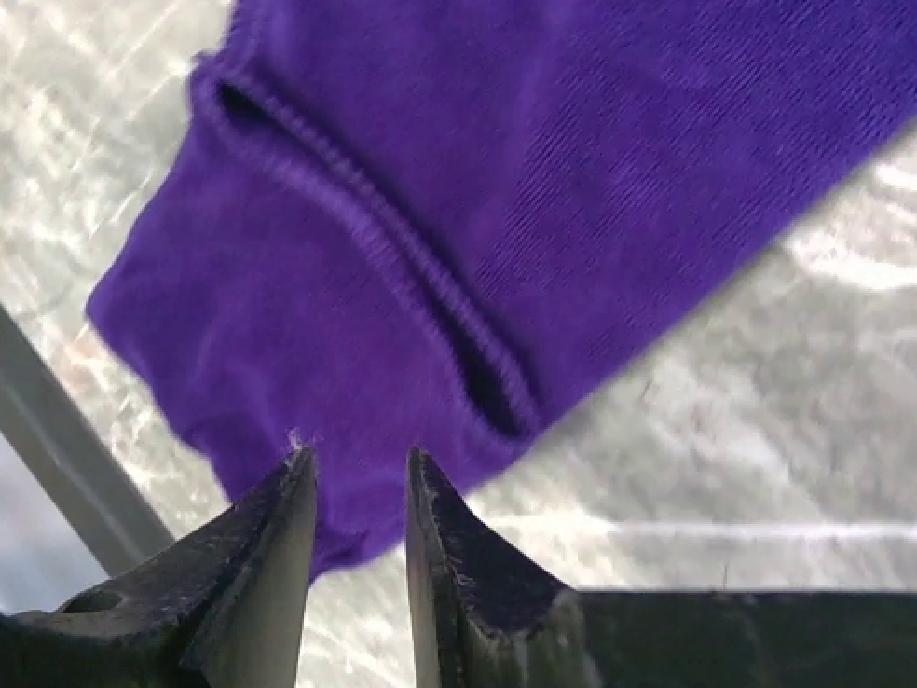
On which side, left or right, of the fingers is the purple cloth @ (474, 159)? Tell me briefly.
The answer is right.
How much reach is still needed along the approach axis to get level with the purple cloth? Tell me briefly.
Roughly 7.7 centimetres.
